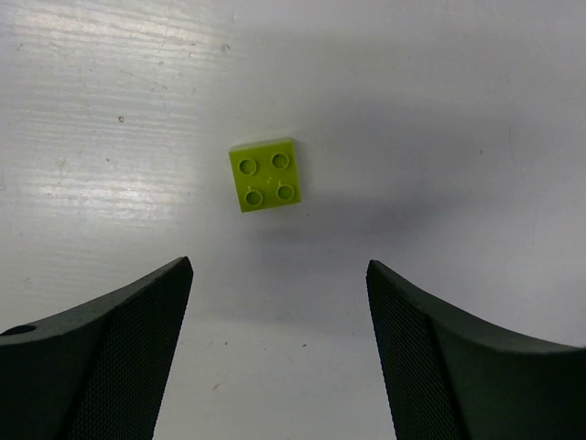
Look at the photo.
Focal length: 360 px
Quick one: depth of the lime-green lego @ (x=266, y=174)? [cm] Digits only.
17.7
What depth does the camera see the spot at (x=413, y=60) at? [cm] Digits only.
18.1
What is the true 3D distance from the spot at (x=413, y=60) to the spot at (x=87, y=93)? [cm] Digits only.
16.4
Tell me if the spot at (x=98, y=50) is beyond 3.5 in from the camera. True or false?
true
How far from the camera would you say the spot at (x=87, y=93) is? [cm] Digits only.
17.5
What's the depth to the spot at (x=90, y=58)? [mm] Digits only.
169
